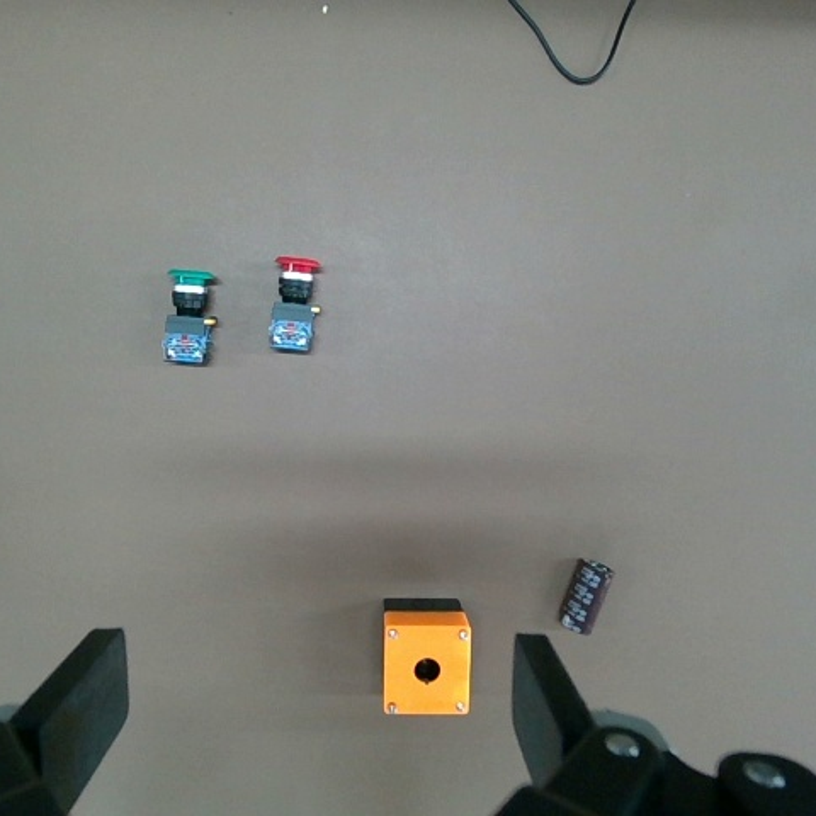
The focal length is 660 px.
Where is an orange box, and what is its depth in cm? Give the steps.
Position in the image: (427, 629)
Edge pixels: (426, 713), (428, 599)
Span in the image = √((428 - 426)² + (713 - 599)²) = 114 px
Physical span ≈ 9.6 cm
Distance = focal length · physical span / span in the image = 660 · 9.6 / 114 = 55.6 cm
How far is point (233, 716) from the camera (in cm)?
61.9
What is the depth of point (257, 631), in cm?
61.1
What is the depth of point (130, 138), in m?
0.566
